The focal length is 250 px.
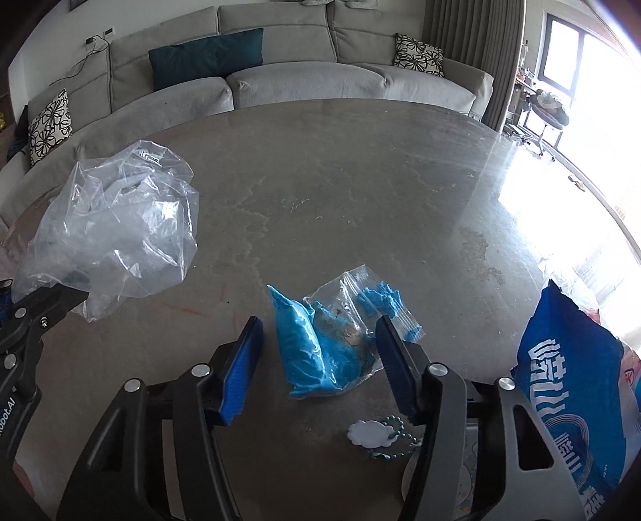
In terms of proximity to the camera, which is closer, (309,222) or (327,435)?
(327,435)

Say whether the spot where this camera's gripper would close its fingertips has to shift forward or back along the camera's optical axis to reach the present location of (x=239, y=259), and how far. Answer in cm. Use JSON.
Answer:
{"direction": "forward", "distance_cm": 3.0}

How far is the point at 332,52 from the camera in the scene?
1.192 metres

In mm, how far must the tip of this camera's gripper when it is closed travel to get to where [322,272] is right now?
39

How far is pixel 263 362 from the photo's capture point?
0.117 metres

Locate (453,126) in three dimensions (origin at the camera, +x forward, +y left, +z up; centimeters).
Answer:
(38.1, -26.4, 26.8)

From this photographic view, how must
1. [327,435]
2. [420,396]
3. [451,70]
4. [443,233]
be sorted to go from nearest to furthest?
1. [420,396]
2. [327,435]
3. [443,233]
4. [451,70]

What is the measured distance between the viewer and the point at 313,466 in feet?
0.276

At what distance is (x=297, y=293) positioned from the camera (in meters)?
0.144

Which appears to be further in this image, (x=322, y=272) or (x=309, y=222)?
(x=309, y=222)

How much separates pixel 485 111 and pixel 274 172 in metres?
2.026

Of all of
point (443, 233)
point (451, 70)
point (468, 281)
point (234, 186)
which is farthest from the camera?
point (451, 70)

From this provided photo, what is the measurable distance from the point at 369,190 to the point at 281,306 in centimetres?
14.5

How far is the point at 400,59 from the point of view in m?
1.233

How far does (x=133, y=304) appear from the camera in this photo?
0.132 meters

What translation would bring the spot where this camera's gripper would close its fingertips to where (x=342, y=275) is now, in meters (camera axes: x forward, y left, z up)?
(0.020, -0.012, 0.029)

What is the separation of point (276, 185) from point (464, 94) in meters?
1.652

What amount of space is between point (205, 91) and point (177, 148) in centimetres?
76.3

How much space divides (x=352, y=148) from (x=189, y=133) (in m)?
0.266

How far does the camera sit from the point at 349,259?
162mm

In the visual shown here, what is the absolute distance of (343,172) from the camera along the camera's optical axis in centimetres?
23.0

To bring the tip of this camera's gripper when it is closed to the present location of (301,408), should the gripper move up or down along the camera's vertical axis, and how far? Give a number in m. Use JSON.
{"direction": "down", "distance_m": 0.034}

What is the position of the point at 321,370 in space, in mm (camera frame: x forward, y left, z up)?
(97, -1, -45)

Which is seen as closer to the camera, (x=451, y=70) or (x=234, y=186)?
(x=234, y=186)

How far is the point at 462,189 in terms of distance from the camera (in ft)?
0.748

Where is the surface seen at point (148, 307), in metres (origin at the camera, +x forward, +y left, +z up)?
(0.132, 0.113, -0.030)

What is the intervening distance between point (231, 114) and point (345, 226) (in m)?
0.350
